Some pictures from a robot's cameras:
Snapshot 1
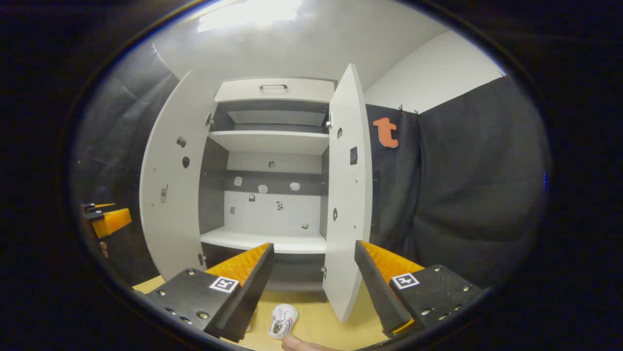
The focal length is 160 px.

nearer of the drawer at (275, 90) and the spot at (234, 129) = The drawer at (275, 90)
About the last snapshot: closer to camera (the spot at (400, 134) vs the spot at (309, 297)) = The spot at (309, 297)
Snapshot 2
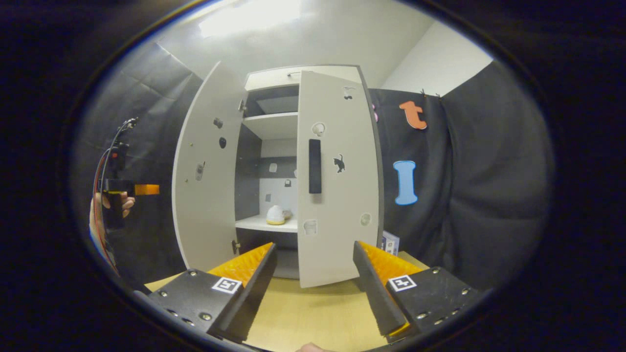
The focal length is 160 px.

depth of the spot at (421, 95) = 886 millimetres
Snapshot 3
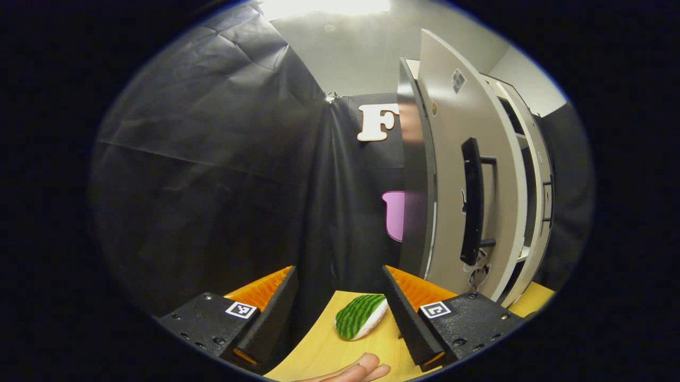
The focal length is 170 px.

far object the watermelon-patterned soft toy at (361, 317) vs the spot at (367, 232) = The spot at (367, 232)
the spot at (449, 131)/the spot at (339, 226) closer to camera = The spot at (449, 131)
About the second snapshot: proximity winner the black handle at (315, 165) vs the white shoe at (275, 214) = The black handle
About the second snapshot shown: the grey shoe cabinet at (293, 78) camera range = 548 millimetres
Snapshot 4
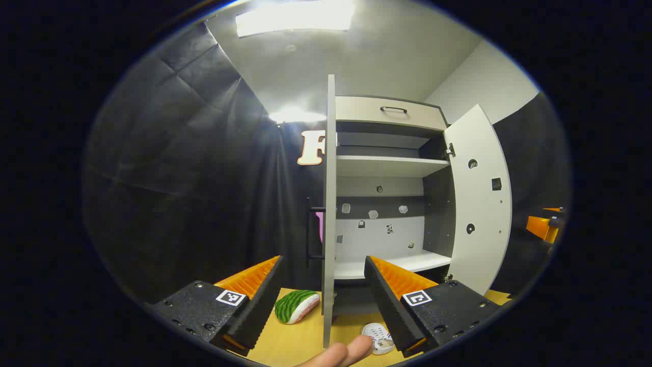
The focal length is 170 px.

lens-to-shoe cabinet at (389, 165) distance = 610 millimetres
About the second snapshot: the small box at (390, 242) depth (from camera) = 495 millimetres
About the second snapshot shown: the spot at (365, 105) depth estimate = 479 millimetres
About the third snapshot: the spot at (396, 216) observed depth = 796 millimetres
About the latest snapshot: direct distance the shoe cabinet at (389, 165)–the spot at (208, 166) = 698 millimetres
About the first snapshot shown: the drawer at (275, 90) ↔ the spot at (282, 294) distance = 1014 millimetres
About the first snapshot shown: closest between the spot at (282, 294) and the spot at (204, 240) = The spot at (204, 240)
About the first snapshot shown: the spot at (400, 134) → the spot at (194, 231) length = 1379 millimetres
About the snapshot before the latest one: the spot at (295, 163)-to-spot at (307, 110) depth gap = 98 millimetres
